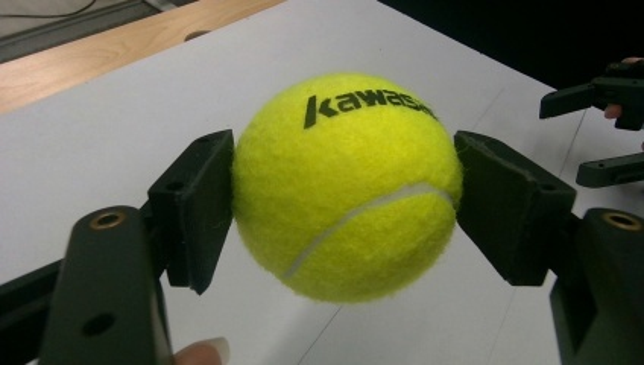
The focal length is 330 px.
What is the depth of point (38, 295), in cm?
6.4
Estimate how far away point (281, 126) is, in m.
0.07
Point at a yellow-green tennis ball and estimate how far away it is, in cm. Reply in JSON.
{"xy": [347, 178], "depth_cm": 6.5}
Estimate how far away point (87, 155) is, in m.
0.25
